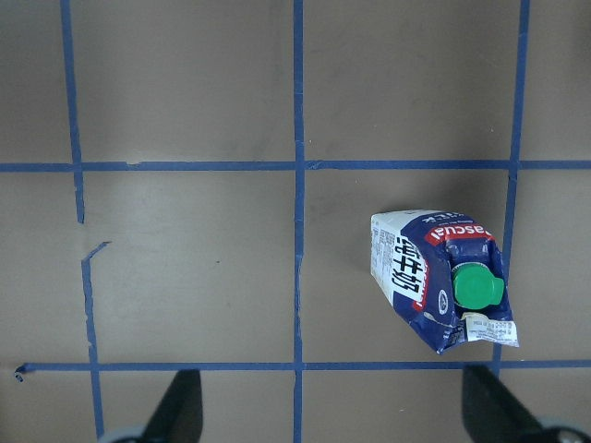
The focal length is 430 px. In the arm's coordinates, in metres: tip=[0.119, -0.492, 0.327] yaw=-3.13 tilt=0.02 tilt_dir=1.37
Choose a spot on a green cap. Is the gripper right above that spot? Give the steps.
Green cap: at (478, 290)
Spot straight below the gripper: (310, 240)
Gap right in the picture ≈ 0.115 m
Gap up in the picture ≈ -0.007 m
Picture right, in the arm's axes = (cos(yaw), sin(yaw)) = (cos(-3.13), sin(-3.13)) = (-1.000, -0.012)
Picture up, in the arm's axes = (-sin(yaw), cos(yaw)) = (0.012, -1.000)
Move = gap right × picture right + gap up × picture up = 0.115 × (-1.000, -0.012) + (-0.007) × (0.012, -1.000) = (-0.115, 0.006) m
Goal = tip + move = (0.119, -0.492) + (-0.115, 0.006) = (0.004, -0.486) m
Length of the move = √((-0.115)² + 0.006²) = 0.115 m
Lined up (within 0.02 m)? 0.115 ≥ 0.02, so no
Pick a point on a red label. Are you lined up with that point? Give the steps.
Red label: at (438, 234)
Spot straight below the gripper: (310, 240)
Gap right in the picture ≈ 0.093 m
Gap up in the picture ≈ 0.029 m
Picture right, in the arm's axes = (cos(yaw), sin(yaw)) = (cos(-3.13), sin(-3.13)) = (-1.000, -0.012)
Picture up, in the arm's axes = (-sin(yaw), cos(yaw)) = (0.012, -1.000)
Move = gap right × picture right + gap up × picture up = 0.093 × (-1.000, -0.012) + 0.029 × (0.012, -1.000) = (-0.093, -0.030) m
Goal = tip + move = (0.119, -0.492) + (-0.093, -0.030) = (0.026, -0.522) m
Length of the move = √((-0.093)² + (-0.030)²) = 0.098 m
Lined up (within 0.02 m)? 0.098 ≥ 0.02, so no
